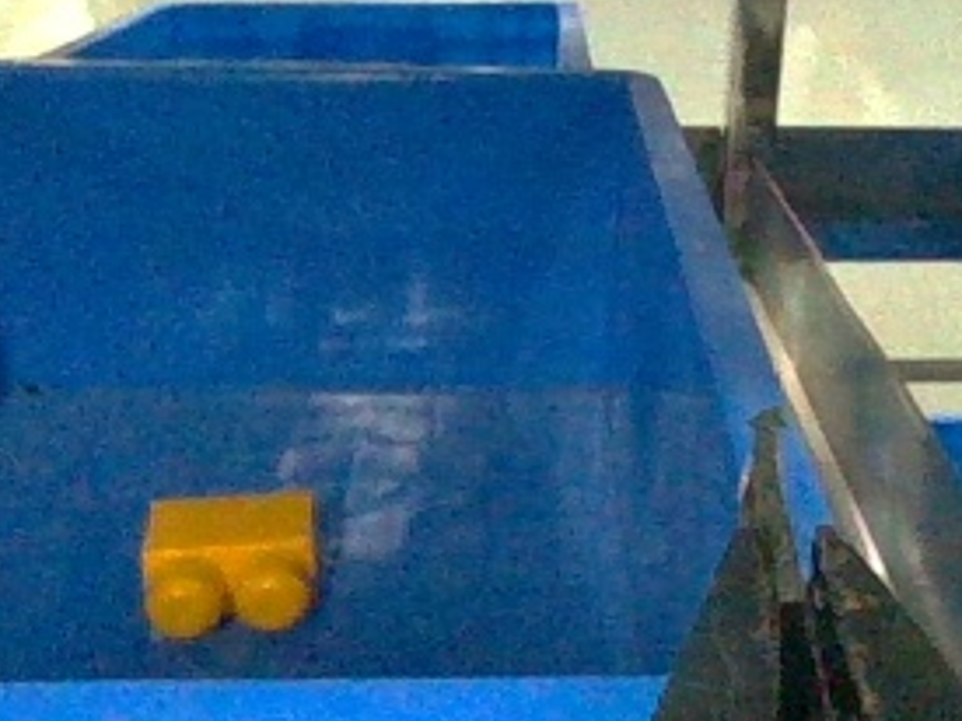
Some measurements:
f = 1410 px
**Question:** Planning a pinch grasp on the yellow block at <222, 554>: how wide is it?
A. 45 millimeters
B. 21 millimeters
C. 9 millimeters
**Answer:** A

